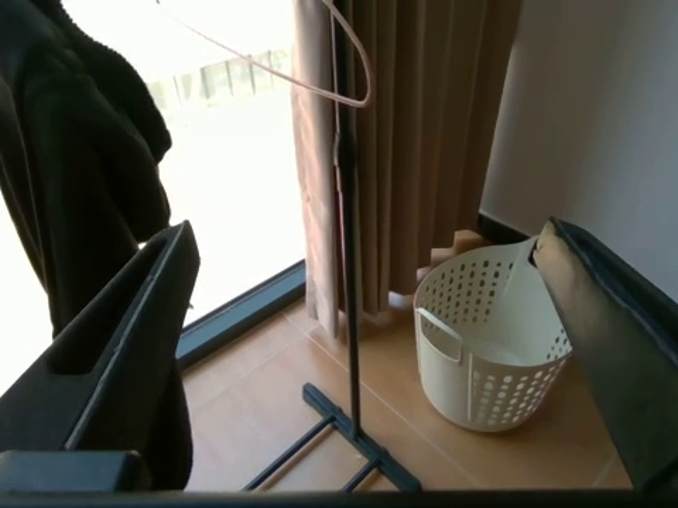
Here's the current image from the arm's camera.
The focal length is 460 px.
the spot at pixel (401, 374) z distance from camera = 1.35 m
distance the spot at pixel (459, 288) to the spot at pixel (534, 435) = 0.42 m
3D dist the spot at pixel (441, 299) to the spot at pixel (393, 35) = 0.69 m
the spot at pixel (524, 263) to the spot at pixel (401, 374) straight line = 0.47 m
